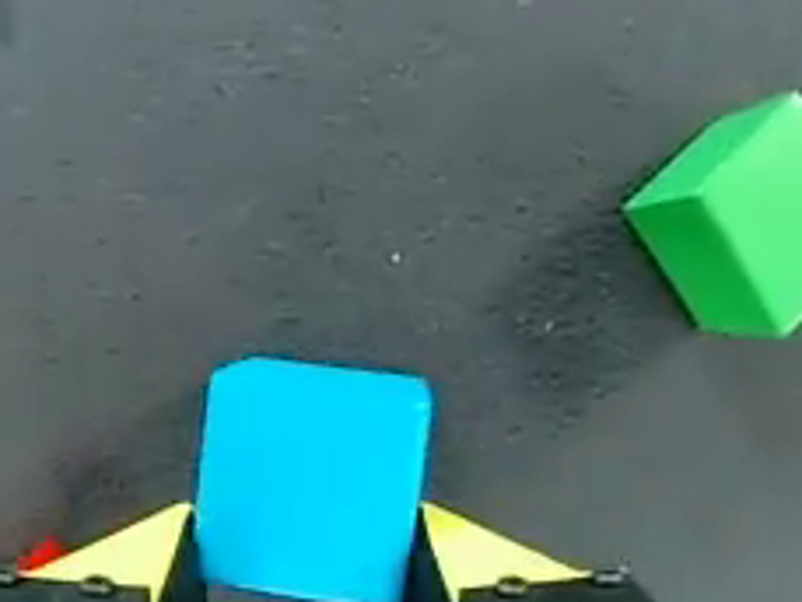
**Question:** Sweeping the green cube seen at x=754, y=218 away from the blue cube seen at x=313, y=449 means moving it which way in the image, right or left?
**Answer:** Right

**Question:** To slide the green cube seen at x=754, y=218 until it touches the blue cube seen at x=313, y=449, which way, right or left, must the green cube seen at x=754, y=218 be pushed as seen in the image?
**Answer:** Left

